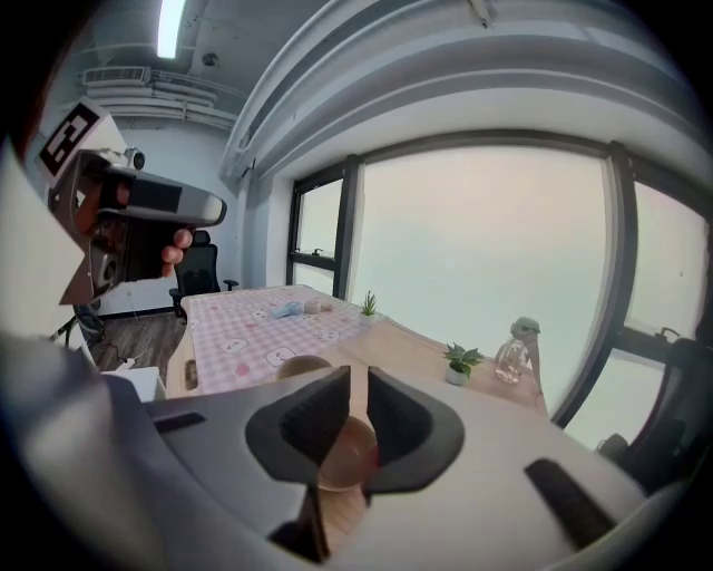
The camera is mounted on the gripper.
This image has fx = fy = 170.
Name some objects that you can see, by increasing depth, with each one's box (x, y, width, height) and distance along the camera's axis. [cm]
1. beige bowl: [276, 355, 56, 25], 34.1 cm
2. green potted plant: [443, 343, 42, 43], 35.8 cm
3. pink checkered tablecloth: [188, 286, 180, 108], 41.8 cm
4. green potted plant: [359, 291, 18, 35], 65.3 cm

